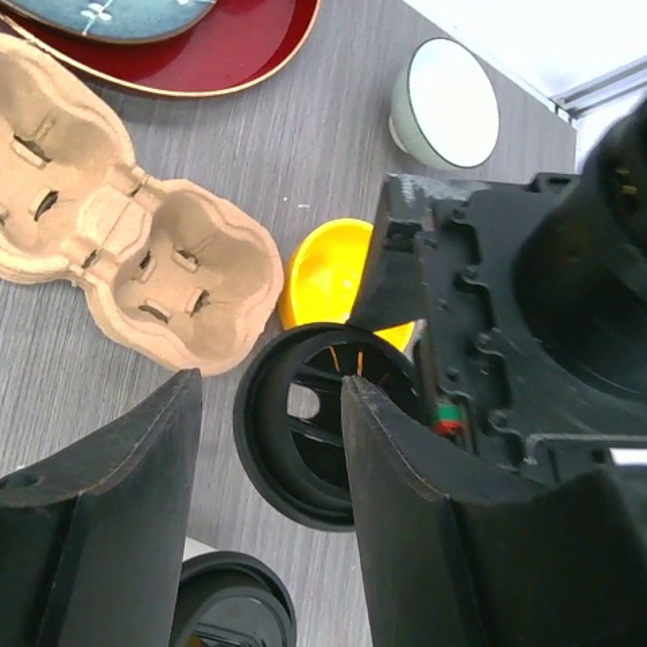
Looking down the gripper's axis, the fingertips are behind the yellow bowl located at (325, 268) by 204 millimetres.
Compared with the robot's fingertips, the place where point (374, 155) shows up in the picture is higher.
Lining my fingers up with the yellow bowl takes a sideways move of 37 millimetres to the right.
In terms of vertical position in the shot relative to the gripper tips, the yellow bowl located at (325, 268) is further up.
